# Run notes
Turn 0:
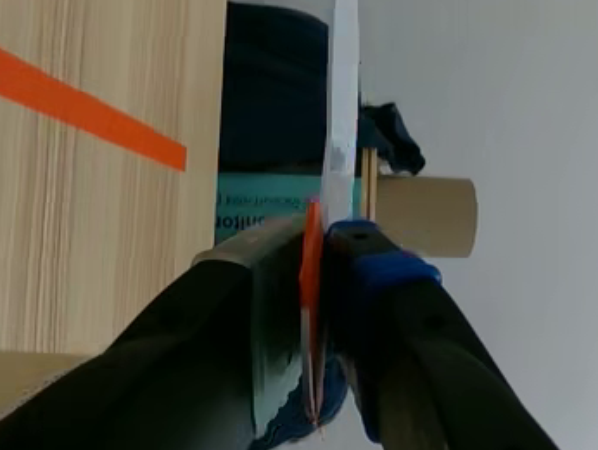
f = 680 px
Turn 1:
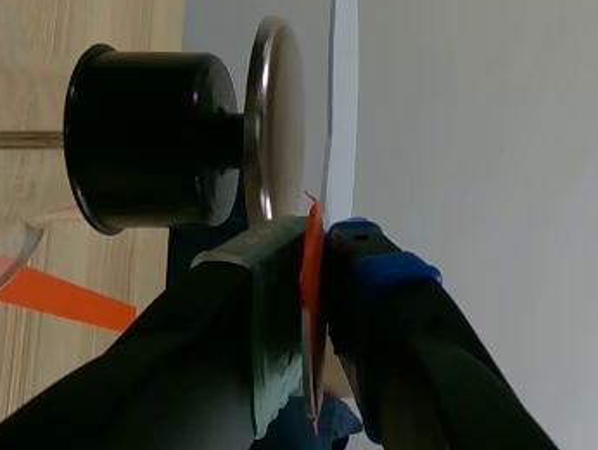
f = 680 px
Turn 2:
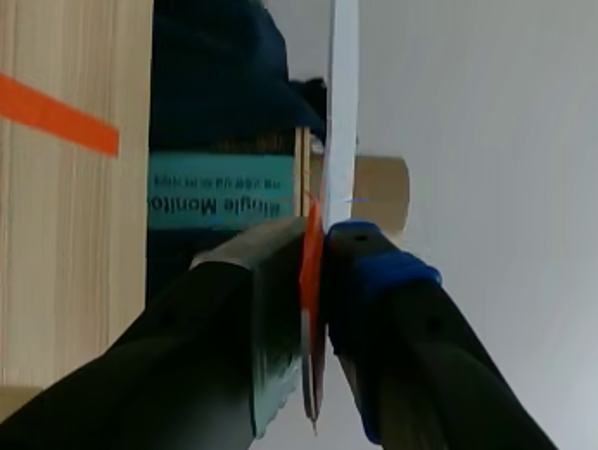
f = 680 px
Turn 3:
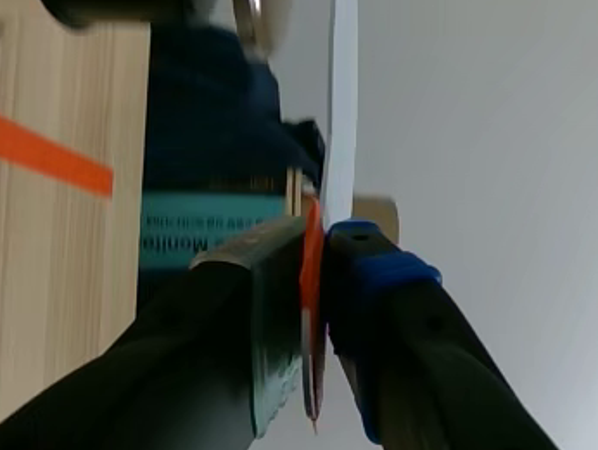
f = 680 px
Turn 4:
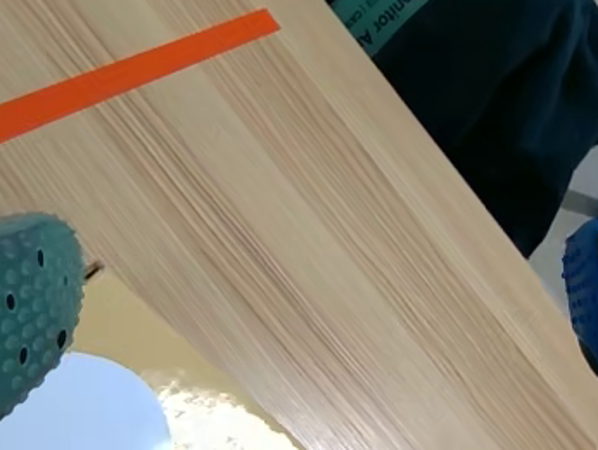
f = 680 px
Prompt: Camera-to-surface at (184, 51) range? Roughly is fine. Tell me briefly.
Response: Approximately 455 millimeters.

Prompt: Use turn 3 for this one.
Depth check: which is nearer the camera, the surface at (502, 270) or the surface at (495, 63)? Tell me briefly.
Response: The surface at (495, 63) is closer.

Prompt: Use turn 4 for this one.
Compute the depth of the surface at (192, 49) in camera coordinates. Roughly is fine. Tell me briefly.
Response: The surface at (192, 49) sits about 460 millimeters away.

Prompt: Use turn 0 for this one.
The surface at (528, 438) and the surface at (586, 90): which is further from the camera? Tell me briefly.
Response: The surface at (586, 90), by depth.

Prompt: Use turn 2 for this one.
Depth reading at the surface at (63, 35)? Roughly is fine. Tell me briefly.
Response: About 384 millimeters.

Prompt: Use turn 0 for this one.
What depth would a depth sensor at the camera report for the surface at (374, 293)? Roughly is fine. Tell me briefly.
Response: Maybe 98 millimeters.

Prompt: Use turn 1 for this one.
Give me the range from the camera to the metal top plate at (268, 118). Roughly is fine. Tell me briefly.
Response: Maybe 127 millimeters.

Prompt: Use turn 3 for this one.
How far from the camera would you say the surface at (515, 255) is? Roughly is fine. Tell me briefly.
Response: 1145 millimeters from the camera.

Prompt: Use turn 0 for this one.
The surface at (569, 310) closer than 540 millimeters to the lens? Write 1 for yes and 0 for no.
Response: 0

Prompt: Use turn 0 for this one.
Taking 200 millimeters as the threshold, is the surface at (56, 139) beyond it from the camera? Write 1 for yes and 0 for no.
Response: 1

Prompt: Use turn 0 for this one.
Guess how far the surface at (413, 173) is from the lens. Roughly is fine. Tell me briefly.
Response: It's about 666 millimeters away.

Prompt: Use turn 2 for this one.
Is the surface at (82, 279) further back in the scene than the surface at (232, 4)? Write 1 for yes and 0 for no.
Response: 0

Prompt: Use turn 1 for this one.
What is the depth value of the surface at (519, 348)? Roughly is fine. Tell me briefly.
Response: The depth is 1111 millimeters.

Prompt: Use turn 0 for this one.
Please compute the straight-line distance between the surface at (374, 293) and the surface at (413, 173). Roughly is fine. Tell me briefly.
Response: Just about 581 millimeters.

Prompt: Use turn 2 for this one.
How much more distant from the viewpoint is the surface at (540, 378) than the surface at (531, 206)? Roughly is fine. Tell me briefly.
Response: Just about 324 millimeters.

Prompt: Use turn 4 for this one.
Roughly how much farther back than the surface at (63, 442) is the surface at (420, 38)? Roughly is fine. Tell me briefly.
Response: 332 millimeters, approximately.

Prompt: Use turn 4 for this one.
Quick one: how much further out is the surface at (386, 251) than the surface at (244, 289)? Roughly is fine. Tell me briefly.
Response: About 66 millimeters.

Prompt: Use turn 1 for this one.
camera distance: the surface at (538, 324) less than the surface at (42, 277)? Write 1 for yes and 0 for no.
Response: 0

